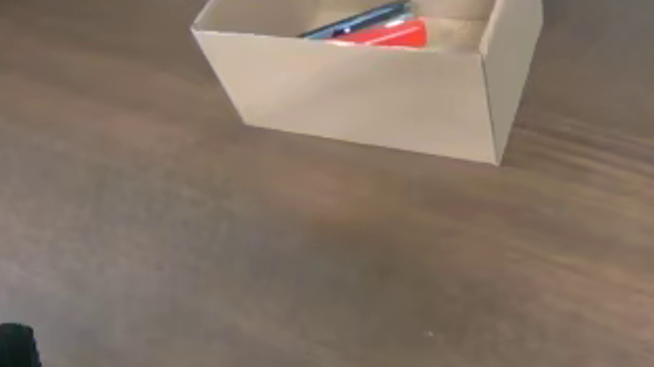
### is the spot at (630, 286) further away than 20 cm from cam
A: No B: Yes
B

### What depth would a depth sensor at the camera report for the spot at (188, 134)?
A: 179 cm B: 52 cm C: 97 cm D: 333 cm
B

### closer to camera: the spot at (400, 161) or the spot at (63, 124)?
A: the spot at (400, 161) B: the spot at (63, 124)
A

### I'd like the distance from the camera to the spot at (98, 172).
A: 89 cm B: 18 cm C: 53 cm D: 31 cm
C

